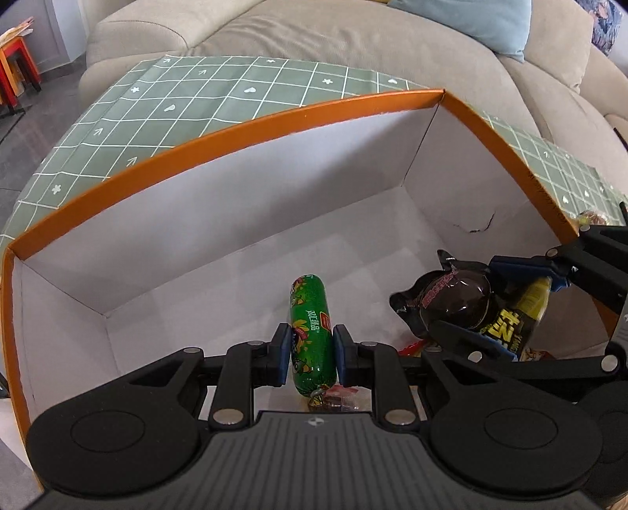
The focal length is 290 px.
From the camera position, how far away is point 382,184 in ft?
0.81

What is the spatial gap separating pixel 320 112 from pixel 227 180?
6.3 cm

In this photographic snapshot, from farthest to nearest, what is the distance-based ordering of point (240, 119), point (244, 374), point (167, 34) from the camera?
point (167, 34) → point (240, 119) → point (244, 374)

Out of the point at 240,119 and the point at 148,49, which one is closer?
the point at 240,119

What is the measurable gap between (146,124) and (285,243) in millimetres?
247

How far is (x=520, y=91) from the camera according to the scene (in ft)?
1.63

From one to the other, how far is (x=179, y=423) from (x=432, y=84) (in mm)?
534

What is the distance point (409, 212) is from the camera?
25.4 centimetres

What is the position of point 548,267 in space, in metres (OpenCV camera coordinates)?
(0.122, 0.003, 0.118)

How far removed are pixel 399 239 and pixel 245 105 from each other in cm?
24.0

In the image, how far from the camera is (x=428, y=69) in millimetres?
416

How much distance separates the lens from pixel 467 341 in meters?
0.13

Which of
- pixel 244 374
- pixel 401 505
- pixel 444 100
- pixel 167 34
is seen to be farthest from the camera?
pixel 167 34

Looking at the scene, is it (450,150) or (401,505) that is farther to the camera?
(450,150)

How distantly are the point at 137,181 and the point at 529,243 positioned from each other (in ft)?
0.77

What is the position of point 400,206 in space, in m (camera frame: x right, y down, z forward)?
(0.078, -0.050, 0.256)

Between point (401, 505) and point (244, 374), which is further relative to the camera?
point (244, 374)

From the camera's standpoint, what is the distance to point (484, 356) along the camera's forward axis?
0.11m

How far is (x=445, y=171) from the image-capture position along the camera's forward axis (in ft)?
0.68

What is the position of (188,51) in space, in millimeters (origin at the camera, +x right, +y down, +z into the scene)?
(-246, -408, 417)

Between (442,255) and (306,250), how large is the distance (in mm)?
103

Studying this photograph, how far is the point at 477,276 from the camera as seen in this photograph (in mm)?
156

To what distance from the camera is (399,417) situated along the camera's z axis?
0.06 m
